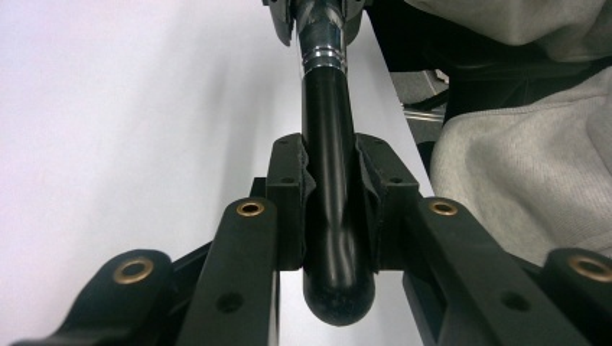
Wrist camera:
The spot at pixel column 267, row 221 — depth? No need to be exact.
3 inches.

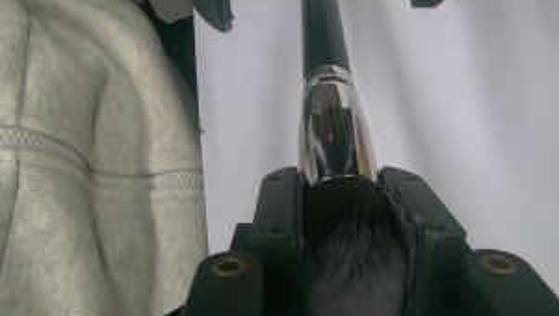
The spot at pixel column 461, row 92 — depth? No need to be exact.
8 inches.

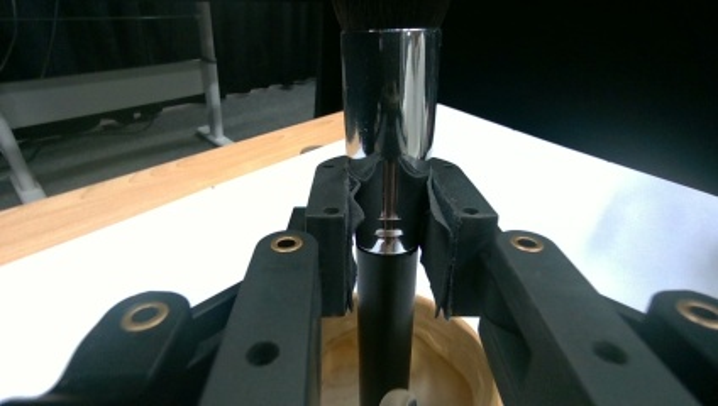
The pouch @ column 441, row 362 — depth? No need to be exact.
5 inches.

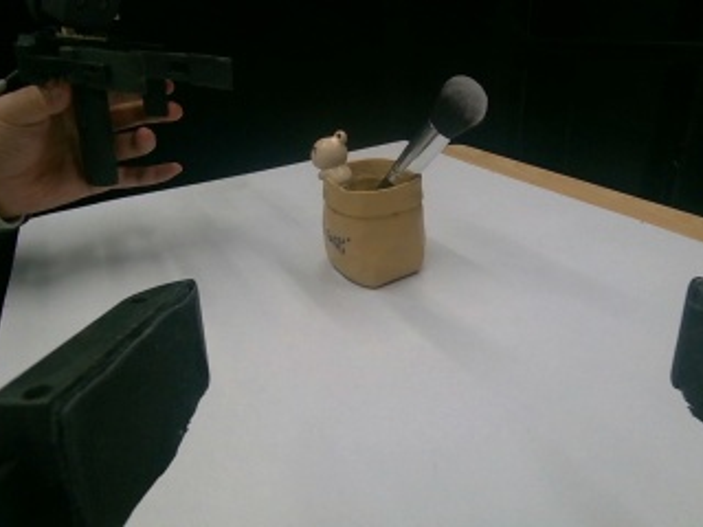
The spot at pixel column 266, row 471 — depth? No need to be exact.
9 inches.

